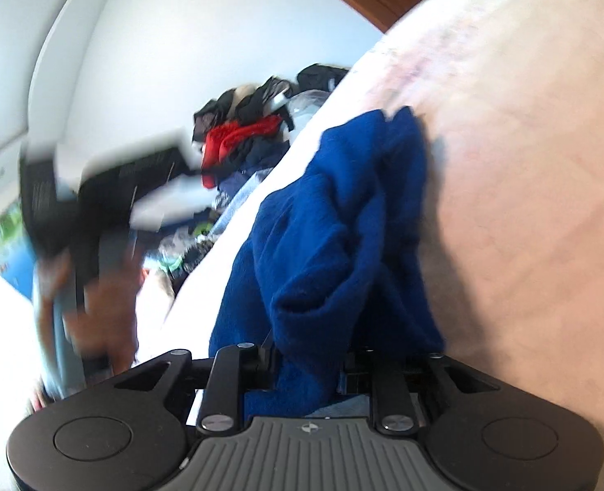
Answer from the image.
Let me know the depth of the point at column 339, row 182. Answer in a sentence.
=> The z-distance from the camera to the point at column 339, row 182 is 150 mm.
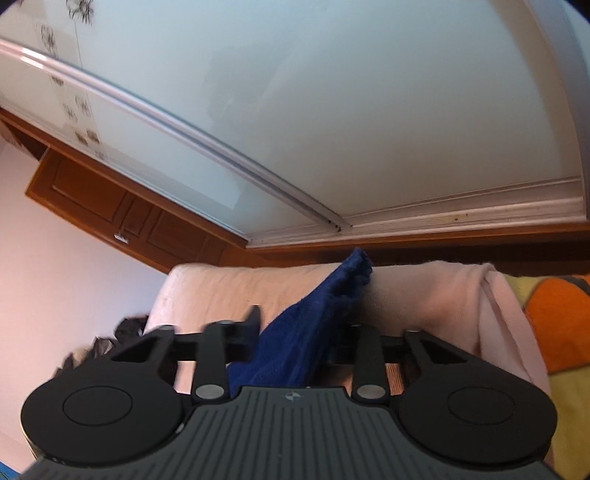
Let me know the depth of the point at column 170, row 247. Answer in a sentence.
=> The z-distance from the camera to the point at column 170, row 247 is 2286 mm.
